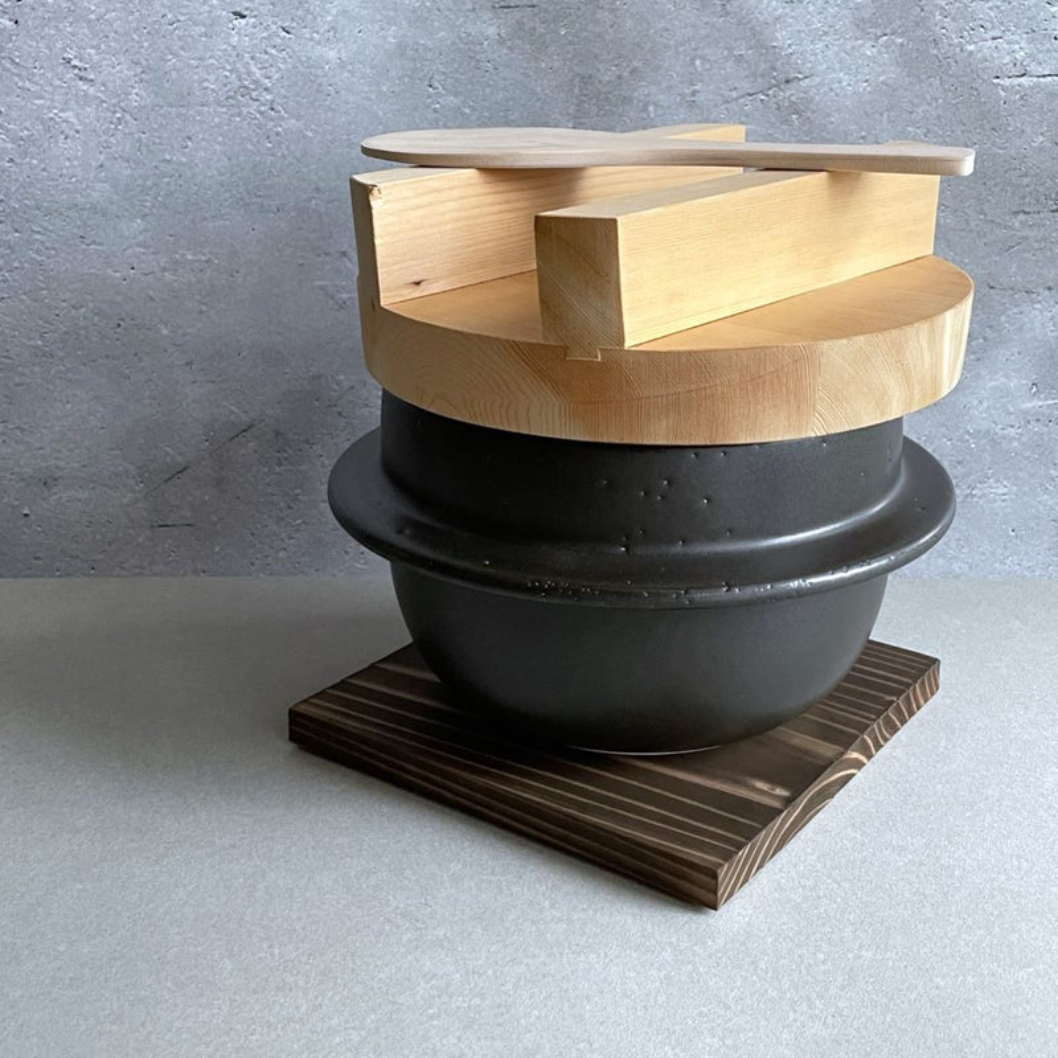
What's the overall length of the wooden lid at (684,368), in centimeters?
It's 18.0 cm long.
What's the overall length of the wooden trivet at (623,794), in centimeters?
It's 18.9 cm long.
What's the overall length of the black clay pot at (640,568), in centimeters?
It's 18.3 cm long.
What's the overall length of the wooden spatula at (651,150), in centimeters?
It's 20.2 cm long.
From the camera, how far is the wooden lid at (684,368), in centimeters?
The wooden lid at (684,368) sits about 60.5 cm away.
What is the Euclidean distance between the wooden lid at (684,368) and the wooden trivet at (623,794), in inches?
roughly 6.0 in
